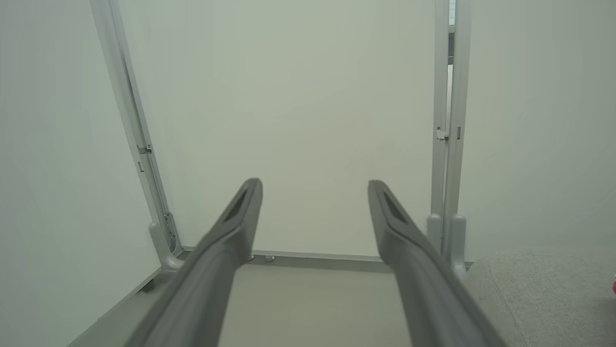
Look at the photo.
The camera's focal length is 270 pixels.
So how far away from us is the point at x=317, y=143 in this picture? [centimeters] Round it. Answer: 82 centimeters
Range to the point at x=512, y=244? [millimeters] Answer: 772 millimeters
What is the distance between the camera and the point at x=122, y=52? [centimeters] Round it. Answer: 81 centimeters
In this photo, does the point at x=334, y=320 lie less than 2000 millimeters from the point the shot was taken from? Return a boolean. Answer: true
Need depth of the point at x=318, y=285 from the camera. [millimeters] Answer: 905 millimeters
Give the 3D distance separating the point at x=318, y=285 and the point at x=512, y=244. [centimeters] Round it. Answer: 60 centimeters
